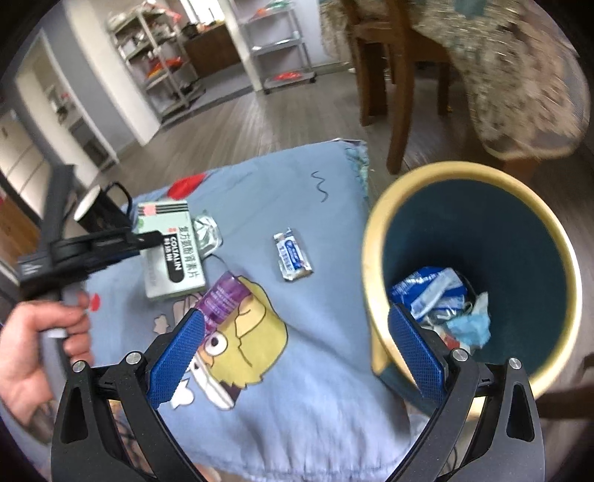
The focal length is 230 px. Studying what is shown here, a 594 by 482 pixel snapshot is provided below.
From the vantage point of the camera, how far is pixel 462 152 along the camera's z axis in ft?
1.866

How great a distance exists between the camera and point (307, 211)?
26.3 centimetres

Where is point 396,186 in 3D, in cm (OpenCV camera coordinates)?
(10.1, -6.0, 21.3)

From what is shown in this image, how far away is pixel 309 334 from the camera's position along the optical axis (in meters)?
0.185

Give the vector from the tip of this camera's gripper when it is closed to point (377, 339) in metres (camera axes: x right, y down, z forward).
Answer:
(0.057, 0.032, 0.021)

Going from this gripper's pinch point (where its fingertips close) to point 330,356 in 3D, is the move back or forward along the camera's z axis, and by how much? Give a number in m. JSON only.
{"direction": "forward", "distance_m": 0.042}

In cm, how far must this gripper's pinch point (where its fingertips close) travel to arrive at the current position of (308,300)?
7.5

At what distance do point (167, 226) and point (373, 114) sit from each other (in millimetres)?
838

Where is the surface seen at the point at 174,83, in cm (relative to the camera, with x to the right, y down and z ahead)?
(-114.6, -150.1, 149.3)

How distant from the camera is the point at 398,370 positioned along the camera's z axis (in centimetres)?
13.1

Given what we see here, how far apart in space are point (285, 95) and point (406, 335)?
4.634 feet

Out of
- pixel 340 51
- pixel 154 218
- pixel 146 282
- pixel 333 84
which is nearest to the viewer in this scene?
pixel 146 282

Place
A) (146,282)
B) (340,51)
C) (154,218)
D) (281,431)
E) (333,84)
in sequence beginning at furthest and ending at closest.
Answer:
(333,84) → (340,51) → (154,218) → (146,282) → (281,431)

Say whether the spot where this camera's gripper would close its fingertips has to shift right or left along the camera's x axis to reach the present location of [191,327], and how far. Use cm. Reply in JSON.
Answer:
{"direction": "left", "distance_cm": 5.0}

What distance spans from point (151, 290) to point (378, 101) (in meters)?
0.907

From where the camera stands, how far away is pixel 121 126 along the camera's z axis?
1383 mm

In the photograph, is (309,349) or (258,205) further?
(258,205)

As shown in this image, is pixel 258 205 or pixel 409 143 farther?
pixel 409 143

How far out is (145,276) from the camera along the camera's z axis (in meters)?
0.213

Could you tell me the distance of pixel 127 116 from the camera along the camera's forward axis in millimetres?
1325

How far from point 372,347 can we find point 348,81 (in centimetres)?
142.8

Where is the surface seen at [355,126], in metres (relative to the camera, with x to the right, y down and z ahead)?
(0.221, -0.454, 0.771)

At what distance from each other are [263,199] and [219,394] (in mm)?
240

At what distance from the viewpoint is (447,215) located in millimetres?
252

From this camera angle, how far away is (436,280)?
295mm

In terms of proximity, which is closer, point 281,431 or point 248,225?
point 281,431

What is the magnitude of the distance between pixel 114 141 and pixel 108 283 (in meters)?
2.126
